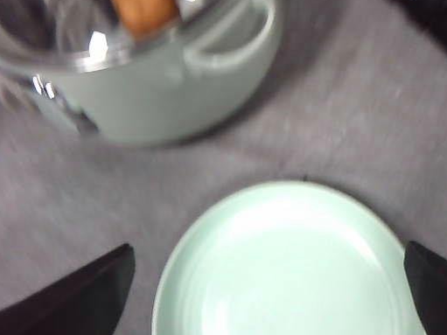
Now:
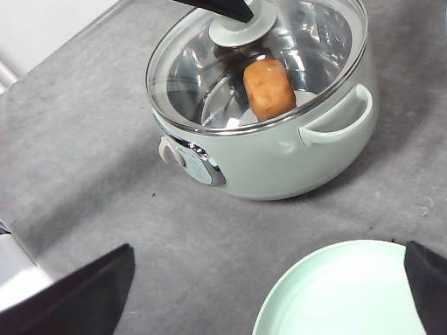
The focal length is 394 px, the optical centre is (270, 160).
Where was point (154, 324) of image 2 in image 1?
hidden
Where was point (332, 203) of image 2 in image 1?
[237, 140]
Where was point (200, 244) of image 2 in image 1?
[81, 205]
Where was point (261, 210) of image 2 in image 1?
[152, 155]
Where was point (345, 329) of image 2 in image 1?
[259, 283]
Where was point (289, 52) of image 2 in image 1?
out of view
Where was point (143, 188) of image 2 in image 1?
out of view
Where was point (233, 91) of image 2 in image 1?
out of view
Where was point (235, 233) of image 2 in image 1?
[124, 187]
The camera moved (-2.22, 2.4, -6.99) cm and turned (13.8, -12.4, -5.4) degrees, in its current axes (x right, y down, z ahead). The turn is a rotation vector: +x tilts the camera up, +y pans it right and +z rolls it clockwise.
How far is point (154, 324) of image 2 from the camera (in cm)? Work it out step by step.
Match in image 1: hidden, so can't triangulate
Estimated depth ≈ 40.8 cm
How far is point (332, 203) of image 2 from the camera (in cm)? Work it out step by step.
Match in image 1: (237, 140)
Lens distortion: small
Corrected for the turn = (237, 140) rotated by (-13.8, 12.4, 5.4) degrees = (321, 237)
Shift in y = 237 - 203 = 34 px
Pixels from centre = 237 - 160 = 77 px
Depth = (focal length × move down - pixels from centre × move ahead) / shift = (394 × 2.4 - 77 × (-6.99)) / 34 = (945.6 - (-538.23)) / 34 = 1483.83 / 34 = 43.6 cm
